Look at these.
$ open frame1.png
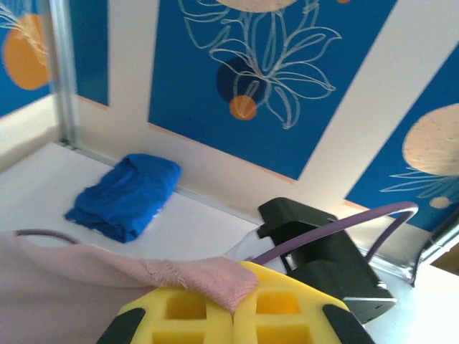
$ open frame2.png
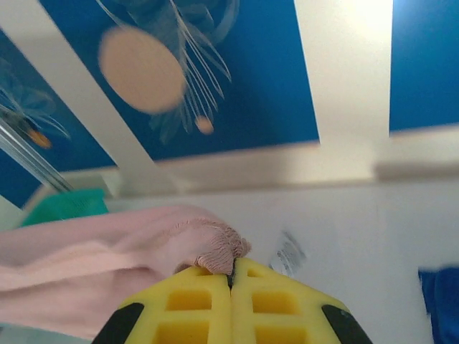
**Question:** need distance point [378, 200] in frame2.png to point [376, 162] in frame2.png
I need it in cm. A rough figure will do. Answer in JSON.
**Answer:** {"value_cm": 8}

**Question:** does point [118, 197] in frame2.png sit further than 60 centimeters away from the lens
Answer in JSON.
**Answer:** {"value": true}

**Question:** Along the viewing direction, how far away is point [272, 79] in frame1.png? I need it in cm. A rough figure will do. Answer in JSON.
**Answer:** {"value_cm": 59}

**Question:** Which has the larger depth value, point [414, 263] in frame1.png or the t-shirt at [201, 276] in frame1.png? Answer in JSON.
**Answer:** {"value": "point [414, 263] in frame1.png"}

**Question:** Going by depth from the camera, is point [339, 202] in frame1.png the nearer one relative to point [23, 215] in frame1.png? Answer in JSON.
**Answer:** {"value": false}

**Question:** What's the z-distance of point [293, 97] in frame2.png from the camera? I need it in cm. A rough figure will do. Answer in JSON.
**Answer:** {"value_cm": 51}

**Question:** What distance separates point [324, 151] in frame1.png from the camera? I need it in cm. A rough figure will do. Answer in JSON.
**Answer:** {"value_cm": 64}

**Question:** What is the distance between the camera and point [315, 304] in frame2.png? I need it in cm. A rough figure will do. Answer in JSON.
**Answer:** {"value_cm": 6}

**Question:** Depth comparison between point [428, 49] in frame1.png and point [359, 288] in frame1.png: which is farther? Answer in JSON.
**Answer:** {"value": "point [428, 49] in frame1.png"}

